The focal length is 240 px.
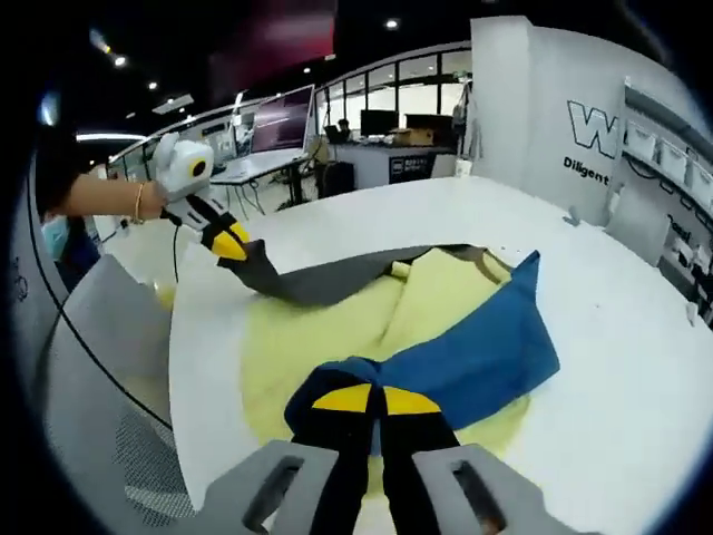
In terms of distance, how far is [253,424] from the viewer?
17.2 cm

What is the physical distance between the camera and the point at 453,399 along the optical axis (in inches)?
7.10

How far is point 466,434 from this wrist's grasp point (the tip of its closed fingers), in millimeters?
114

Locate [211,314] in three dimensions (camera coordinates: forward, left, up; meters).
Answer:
(0.292, 0.238, -0.055)

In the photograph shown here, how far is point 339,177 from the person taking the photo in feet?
8.184

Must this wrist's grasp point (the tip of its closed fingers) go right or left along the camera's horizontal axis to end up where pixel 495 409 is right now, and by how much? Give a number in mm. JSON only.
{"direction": "right", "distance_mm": 104}

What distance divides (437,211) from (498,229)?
0.162 m

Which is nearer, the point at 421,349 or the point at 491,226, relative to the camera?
the point at 421,349

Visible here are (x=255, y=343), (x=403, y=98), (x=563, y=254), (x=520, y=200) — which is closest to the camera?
(x=255, y=343)

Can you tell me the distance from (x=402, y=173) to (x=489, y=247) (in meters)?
1.988

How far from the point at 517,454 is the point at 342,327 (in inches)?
9.33

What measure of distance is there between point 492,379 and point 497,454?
0.076m

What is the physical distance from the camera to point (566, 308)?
0.899 feet

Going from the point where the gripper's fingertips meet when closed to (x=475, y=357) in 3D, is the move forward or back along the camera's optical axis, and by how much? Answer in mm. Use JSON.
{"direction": "forward", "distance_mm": 84}

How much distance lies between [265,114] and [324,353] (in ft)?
2.973

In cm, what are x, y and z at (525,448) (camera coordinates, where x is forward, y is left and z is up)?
(13.7, -14.2, -15.7)

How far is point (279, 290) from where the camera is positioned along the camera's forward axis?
317mm

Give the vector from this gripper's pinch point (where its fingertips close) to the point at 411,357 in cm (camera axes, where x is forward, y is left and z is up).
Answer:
(8.4, -2.8, -2.0)

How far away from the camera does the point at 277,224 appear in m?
0.533

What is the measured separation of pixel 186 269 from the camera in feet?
1.309

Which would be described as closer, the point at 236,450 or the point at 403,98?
the point at 236,450

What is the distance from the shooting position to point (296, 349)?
0.809 ft

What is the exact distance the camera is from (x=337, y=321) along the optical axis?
28.0cm

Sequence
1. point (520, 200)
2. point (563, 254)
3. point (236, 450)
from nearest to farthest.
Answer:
1. point (236, 450)
2. point (563, 254)
3. point (520, 200)

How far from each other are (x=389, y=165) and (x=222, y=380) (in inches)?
86.30

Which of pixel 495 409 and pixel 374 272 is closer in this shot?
pixel 495 409

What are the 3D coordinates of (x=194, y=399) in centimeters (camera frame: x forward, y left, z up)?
(18.3, 19.8, -13.7)
